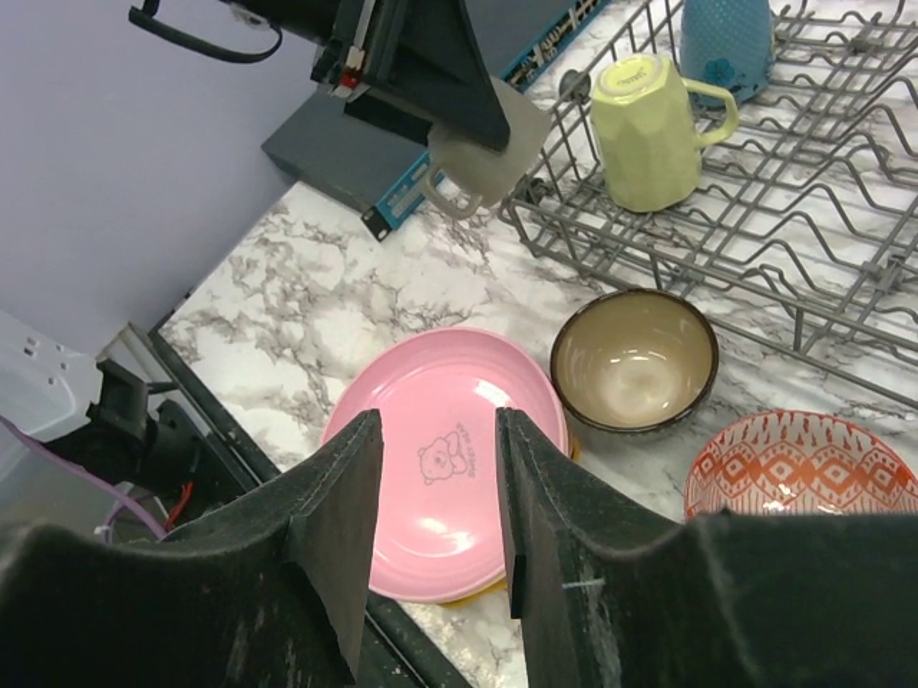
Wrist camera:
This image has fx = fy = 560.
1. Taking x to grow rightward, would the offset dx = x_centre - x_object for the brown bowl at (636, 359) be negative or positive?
negative
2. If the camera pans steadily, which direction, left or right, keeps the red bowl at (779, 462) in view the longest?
right
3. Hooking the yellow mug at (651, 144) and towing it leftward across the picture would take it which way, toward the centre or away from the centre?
toward the centre
